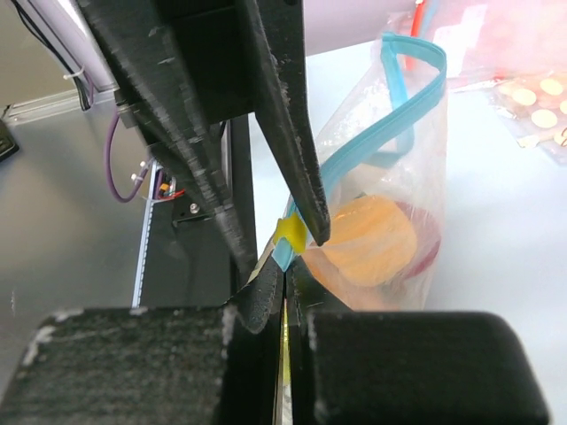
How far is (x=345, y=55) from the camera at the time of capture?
559mm

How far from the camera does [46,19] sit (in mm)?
566

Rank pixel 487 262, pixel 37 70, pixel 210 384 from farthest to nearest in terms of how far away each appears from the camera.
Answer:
pixel 37 70, pixel 487 262, pixel 210 384

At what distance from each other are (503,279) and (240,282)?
280 millimetres

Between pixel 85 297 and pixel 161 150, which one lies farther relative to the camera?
pixel 85 297

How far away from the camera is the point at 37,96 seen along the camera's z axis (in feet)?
2.287

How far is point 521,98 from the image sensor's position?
444 millimetres

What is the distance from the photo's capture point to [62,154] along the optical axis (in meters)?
0.594

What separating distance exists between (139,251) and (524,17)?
640 mm

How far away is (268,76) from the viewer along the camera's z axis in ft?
0.385

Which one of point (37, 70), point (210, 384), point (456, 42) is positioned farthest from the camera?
point (37, 70)

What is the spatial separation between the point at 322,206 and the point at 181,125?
6.0 centimetres

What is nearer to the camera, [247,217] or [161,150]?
[161,150]

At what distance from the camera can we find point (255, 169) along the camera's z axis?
484mm

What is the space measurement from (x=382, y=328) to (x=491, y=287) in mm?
372

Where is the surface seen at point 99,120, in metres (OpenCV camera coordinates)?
(-0.337, -0.168, 0.616)

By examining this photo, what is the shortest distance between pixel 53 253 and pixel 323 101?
450mm

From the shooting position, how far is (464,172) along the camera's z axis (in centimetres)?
41.3

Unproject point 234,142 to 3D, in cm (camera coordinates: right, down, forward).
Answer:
(-8.0, -10.8, 52.0)

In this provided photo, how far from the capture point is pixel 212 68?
142 millimetres

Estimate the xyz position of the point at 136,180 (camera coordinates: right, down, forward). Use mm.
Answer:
(-226, -51, 517)

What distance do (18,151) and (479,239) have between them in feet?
2.478

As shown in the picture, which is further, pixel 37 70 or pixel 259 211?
pixel 37 70
